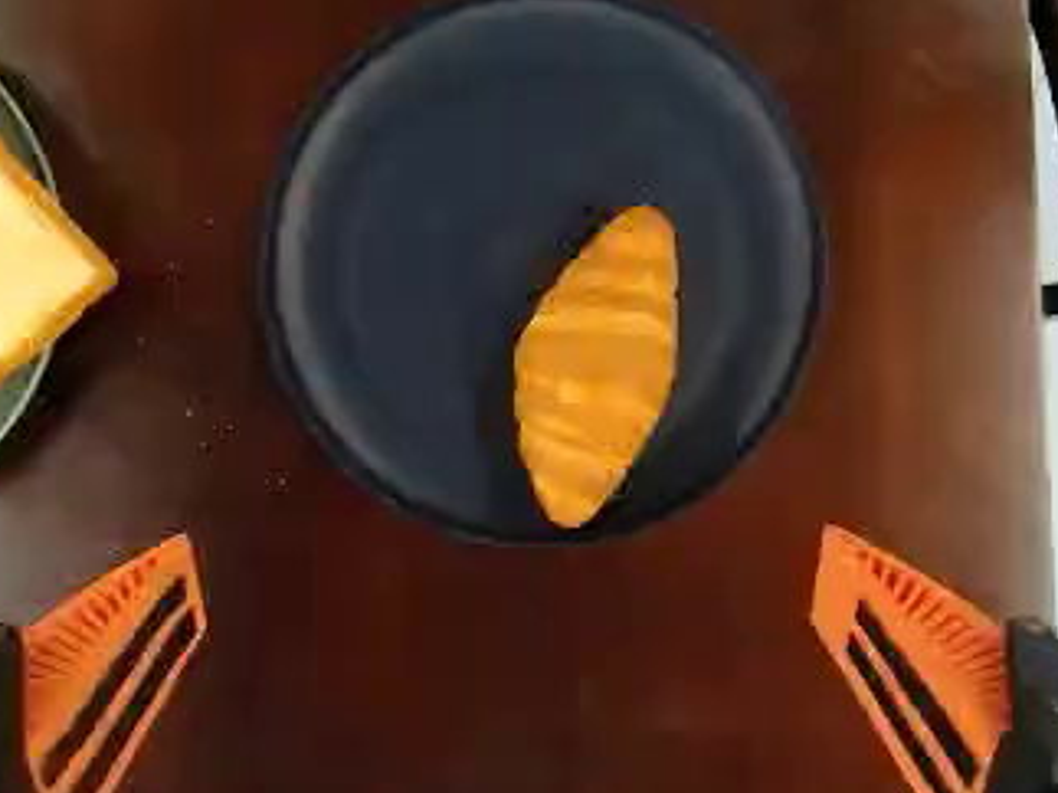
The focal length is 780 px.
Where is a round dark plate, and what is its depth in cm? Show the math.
Location: (515, 116)
Endpoints: (263, 263), (823, 263)
Apparent size = 823 − 263 = 560 px
True size ≈ 25.7 cm
Distance from the camera = focal length × true size / apparent size = 780 × 25.7 / 560 = 35.8 cm
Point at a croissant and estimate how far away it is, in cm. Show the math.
Location: (594, 362)
Endpoints: (596, 237), (596, 512)
Apparent size = 512 − 237 = 275 px
True size ≈ 12.1 cm
Distance from the camera = focal length × true size / apparent size = 780 × 12.1 / 275 = 34.3 cm
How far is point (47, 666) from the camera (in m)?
0.131
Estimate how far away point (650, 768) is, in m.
0.379
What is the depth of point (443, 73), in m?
0.364
